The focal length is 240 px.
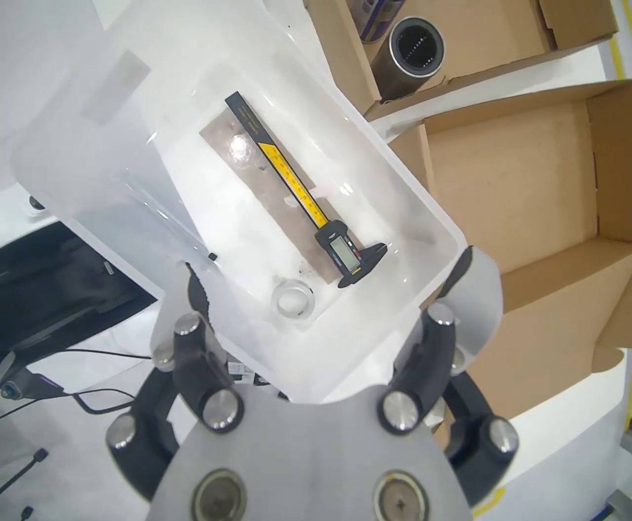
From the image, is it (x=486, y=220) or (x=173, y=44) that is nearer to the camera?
(x=173, y=44)

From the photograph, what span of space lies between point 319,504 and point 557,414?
61.9 centimetres

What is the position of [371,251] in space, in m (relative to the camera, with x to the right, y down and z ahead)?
(0.066, 0.000, 0.273)

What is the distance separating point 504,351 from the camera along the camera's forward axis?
26.8cm

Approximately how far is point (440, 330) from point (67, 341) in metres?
0.90

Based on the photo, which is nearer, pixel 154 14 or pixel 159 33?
pixel 154 14

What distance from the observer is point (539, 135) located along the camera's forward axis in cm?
28.5

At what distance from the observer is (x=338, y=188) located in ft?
0.87

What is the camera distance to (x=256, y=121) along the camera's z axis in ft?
0.77

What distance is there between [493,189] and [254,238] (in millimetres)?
300

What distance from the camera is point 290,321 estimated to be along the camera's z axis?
0.938 feet

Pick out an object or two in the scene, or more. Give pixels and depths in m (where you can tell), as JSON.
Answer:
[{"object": "yellow-and-black digital caliper", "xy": [301, 197], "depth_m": 0.252}, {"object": "clear ring", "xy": [292, 299]}, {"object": "black cylinder", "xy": [410, 54], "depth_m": 0.205}, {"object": "grey metal strip", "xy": [232, 152], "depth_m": 0.244}, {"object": "clear plastic bin", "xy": [147, 163]}]

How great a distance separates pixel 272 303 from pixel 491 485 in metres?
0.24

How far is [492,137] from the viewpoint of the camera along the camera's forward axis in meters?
0.28

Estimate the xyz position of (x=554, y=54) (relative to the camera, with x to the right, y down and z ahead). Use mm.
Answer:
(254, -209, 218)

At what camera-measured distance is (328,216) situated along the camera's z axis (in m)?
0.27

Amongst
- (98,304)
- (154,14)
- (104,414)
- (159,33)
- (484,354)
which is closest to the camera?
(154,14)

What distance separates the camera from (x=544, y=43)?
0.26 meters
